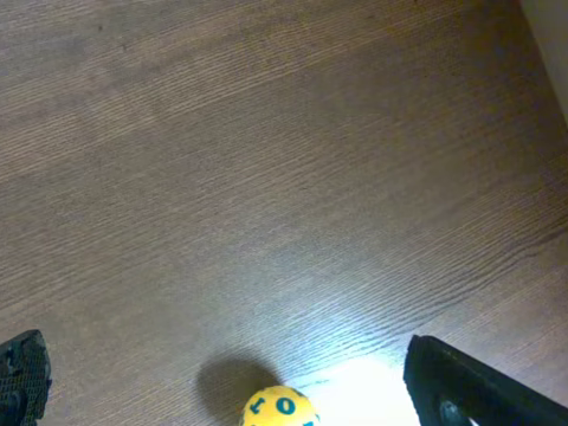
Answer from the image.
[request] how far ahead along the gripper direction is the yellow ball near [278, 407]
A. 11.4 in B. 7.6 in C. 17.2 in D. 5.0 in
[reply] D
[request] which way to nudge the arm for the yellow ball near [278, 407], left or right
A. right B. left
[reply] A
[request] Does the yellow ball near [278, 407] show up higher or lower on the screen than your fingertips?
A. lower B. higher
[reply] A
